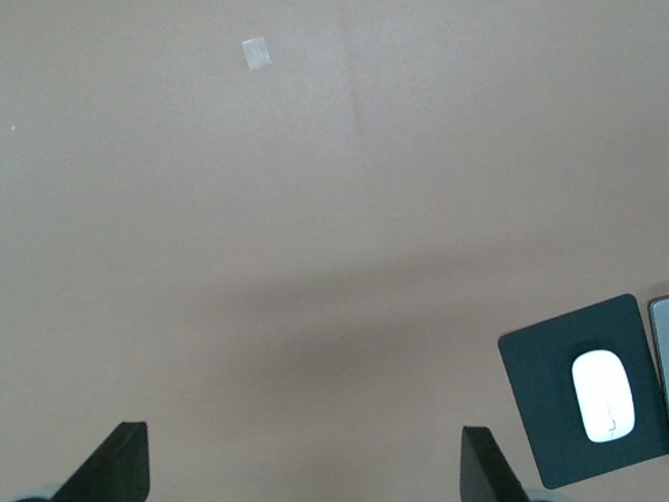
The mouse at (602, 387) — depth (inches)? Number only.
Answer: 23.4
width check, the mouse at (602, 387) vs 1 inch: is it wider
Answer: yes
